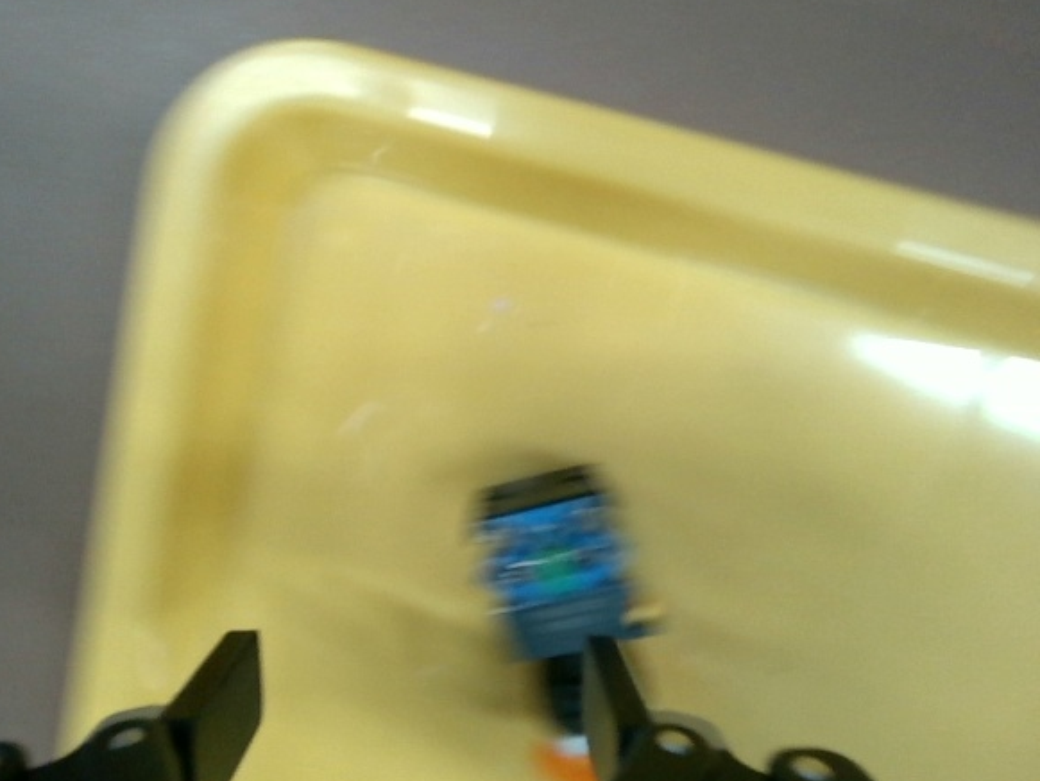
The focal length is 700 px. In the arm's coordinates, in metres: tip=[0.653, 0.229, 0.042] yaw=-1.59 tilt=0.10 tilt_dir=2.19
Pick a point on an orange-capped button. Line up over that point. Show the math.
Orange-capped button: pixel (559, 577)
Where the gripper would land: (444, 589)
Offset right in the picture ≈ 0.032 m
Offset up in the picture ≈ 0.017 m
Picture right, in the arm's axes = (cos(yaw), sin(yaw)) = (cos(-1.59), sin(-1.59)) = (-0.019, -1.000)
Picture up, in the arm's axes = (-sin(yaw), cos(yaw)) = (1.000, -0.019)
Move = offset right × picture right + offset up × picture up = 0.032 × (-0.019, -1.000) + 0.017 × (1.000, -0.019) = (0.016, -0.032) m
Goal = tip + move = (0.653, 0.229) + (0.016, -0.032) = (0.669, 0.197) m
Distance to move = √(0.016² + (-0.032)²) = 0.036 m
Lined up before moving (within 0.02 m)? 0.036 ≥ 0.02, so no
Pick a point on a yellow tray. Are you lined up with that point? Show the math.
Yellow tray: pixel (792, 334)
Where the gripper would land: (444, 589)
Offset right in the picture ≈ 0.094 m
Offset up in the picture ≈ 0.074 m
Picture right, in the arm's axes = (cos(yaw), sin(yaw)) = (cos(-1.59), sin(-1.59)) = (-0.019, -1.000)
Picture up, in the arm's axes = (-sin(yaw), cos(yaw)) = (1.000, -0.019)
Move = offset right × picture right + offset up × picture up = 0.094 × (-0.019, -1.000) + 0.074 × (1.000, -0.019) = (0.072, -0.095) m
Goal = tip + move = (0.653, 0.229) + (0.072, -0.095) = (0.725, 0.134) m
Distance to move = √(0.072² + (-0.095)²) = 0.119 m
Lined up (within 0.02 m)? 0.119 ≥ 0.02, so no
